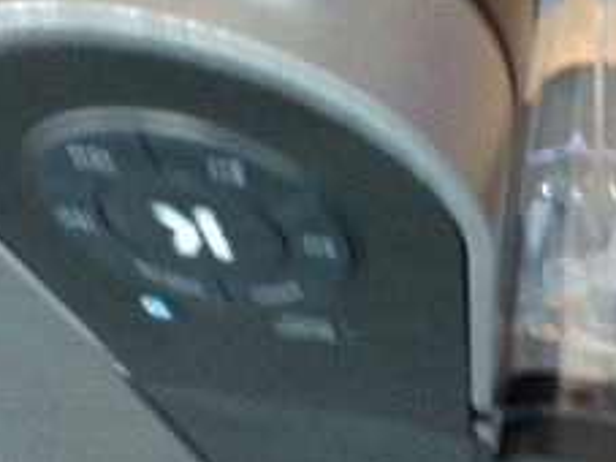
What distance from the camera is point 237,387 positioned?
24.9 centimetres

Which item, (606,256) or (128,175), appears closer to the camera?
(128,175)

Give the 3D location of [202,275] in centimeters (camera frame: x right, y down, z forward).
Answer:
(-2.4, 1.0, 18.5)

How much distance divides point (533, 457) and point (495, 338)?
8.3cm

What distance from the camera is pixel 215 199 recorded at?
15.4cm

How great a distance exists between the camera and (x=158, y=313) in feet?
0.695

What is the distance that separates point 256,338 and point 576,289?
0.411 ft

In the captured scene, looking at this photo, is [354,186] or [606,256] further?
[606,256]

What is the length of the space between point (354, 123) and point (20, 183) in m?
0.077

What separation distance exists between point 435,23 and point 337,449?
18.1cm

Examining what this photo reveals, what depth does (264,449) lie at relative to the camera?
11.99 inches

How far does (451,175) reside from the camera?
13.4 centimetres

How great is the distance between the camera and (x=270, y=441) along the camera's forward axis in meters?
0.294

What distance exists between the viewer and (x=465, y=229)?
145 millimetres

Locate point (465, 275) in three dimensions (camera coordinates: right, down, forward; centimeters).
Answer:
(3.0, 0.9, 15.9)

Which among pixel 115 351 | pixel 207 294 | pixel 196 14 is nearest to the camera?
pixel 196 14

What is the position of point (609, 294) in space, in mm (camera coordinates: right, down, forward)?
(100, 21, 278)

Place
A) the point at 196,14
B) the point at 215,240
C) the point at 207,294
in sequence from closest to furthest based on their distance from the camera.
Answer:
1. the point at 196,14
2. the point at 215,240
3. the point at 207,294

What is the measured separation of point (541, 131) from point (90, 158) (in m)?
0.218

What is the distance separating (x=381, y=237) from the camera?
6.03 inches

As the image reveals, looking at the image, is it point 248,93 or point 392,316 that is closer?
point 248,93

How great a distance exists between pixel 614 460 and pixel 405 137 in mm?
162

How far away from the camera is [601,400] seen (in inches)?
10.12
